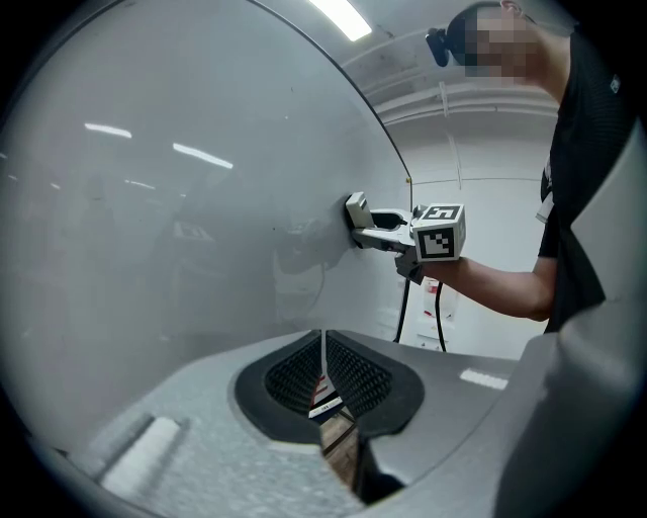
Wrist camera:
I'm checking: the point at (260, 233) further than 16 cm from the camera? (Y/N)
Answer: Y
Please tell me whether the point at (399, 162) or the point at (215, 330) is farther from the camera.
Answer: The point at (399, 162).
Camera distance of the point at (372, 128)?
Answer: Around 44.4 cm.
